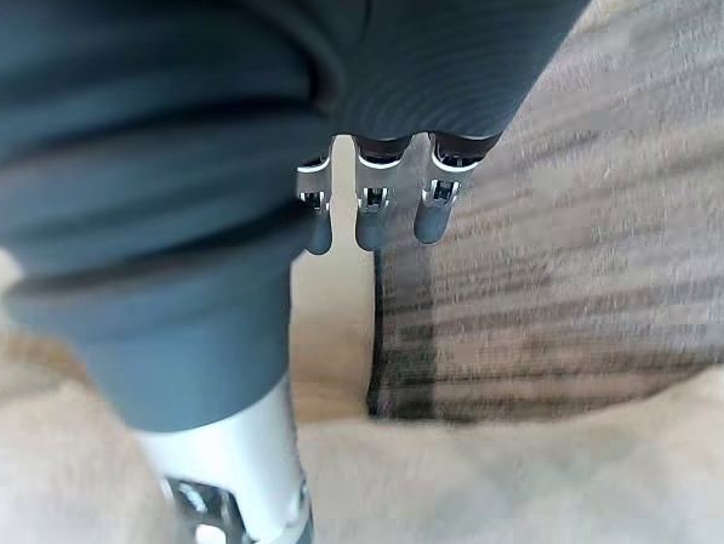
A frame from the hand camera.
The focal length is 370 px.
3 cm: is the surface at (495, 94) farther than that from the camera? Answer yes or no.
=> Yes.
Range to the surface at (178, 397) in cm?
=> About 6.4 cm.
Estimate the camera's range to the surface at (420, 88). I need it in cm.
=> Approximately 7.4 cm.
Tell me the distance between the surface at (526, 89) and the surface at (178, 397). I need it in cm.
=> The distance is about 9.3 cm.
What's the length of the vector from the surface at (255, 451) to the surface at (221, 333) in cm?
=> Around 3.1 cm, point to point.
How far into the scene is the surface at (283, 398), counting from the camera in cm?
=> Its depth is about 8.0 cm.
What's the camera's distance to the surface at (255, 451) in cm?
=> I'd say 7.6 cm.
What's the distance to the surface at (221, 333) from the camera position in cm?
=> About 6.2 cm.
